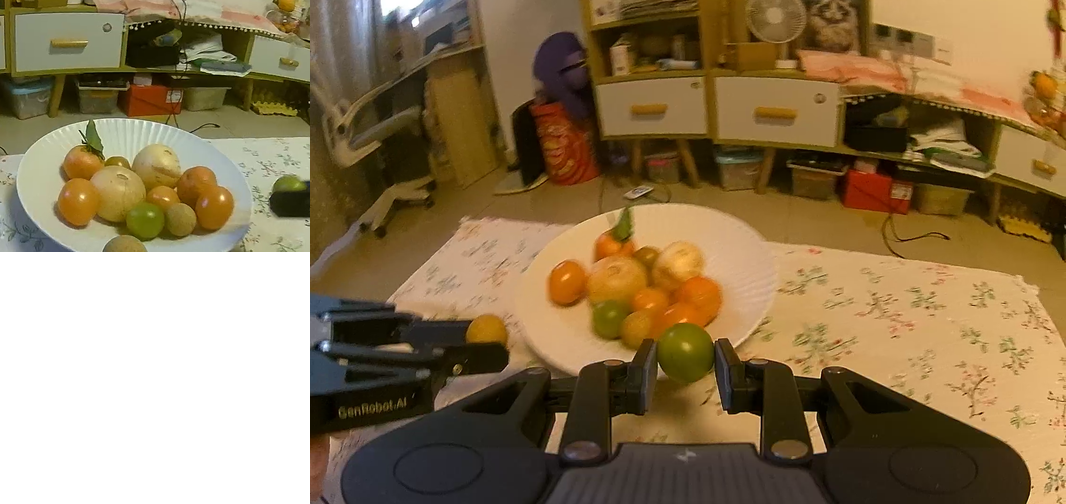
### Could you estimate how much farther the spot at (x=155, y=87) is from the camera than the spot at (x=216, y=237) (m)?
0.97 m

### depth of the white plate near (x=49, y=163)
(Unit: m)
0.28 m

### Checking: how far is the spot at (x=74, y=94) from my camera right now (m)?
1.19 m

### Estimate how far from the lens the spot at (x=284, y=74) is. (Unit: m)
1.39 m

### Estimate the camera's range to the spot at (x=148, y=78). (Unit: m)
1.20 m

### Quick one: depth of the spot at (x=288, y=66) (m)?
1.37 m

